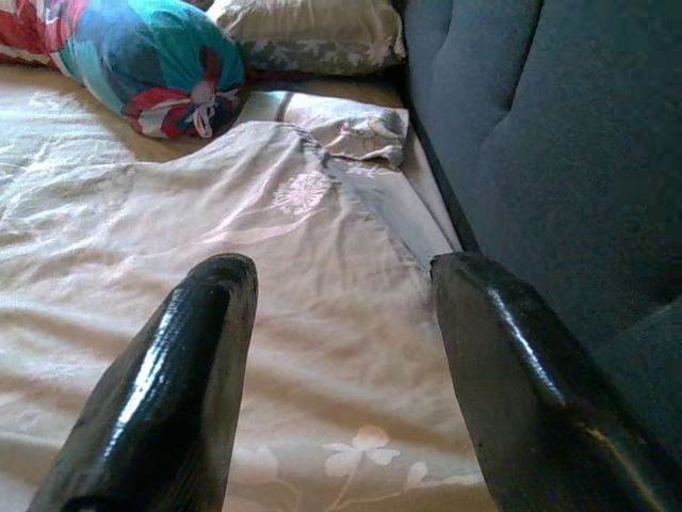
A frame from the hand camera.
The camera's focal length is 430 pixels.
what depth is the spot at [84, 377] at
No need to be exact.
Roughly 11 inches from the viewpoint.
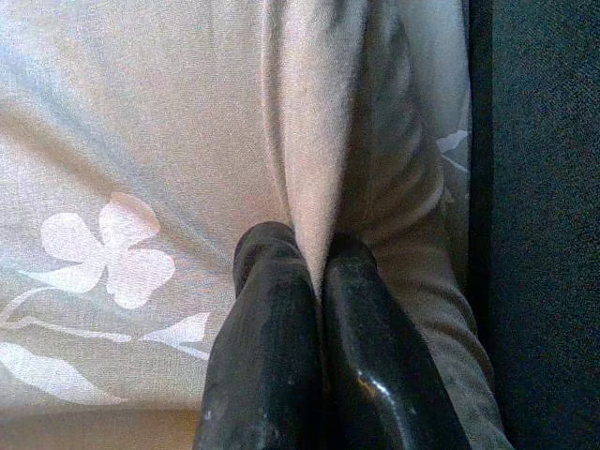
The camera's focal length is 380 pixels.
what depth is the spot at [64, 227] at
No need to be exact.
Roughly 4 inches from the viewpoint.
